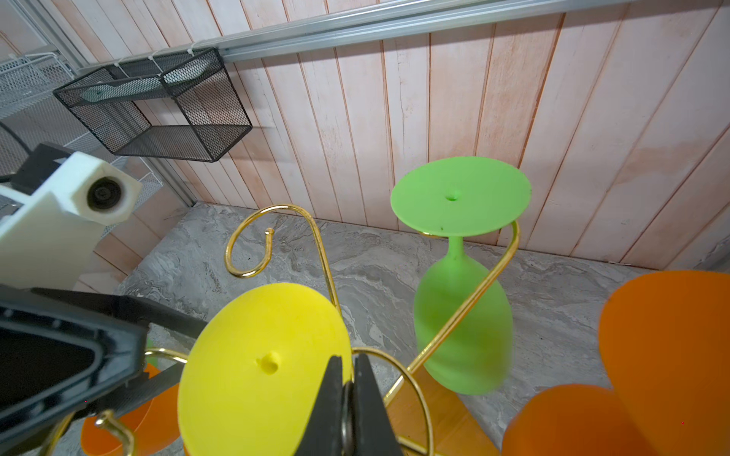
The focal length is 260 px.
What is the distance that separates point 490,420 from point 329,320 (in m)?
0.361

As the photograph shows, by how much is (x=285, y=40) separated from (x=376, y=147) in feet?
0.701

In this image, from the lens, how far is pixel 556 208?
423mm

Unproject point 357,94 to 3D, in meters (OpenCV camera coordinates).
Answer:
(0.016, -0.203, 0.424)

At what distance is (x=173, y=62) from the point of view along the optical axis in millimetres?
450

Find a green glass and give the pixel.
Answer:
(462, 335)

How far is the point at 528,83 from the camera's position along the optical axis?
12.91 inches

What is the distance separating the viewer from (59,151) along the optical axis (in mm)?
142

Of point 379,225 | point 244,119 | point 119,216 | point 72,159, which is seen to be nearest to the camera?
point 72,159

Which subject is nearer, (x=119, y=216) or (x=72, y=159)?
(x=72, y=159)

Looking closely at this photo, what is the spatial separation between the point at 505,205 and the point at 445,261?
0.262ft

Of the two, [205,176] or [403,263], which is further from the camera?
[205,176]

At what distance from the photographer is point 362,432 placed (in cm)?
6.0

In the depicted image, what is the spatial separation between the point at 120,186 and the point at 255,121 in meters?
0.430

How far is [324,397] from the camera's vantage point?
2.72 inches

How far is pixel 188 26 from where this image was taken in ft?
1.485

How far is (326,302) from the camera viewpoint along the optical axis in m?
0.121

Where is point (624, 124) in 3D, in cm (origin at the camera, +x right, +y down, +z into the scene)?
(34.7, -11.7, 31.9)
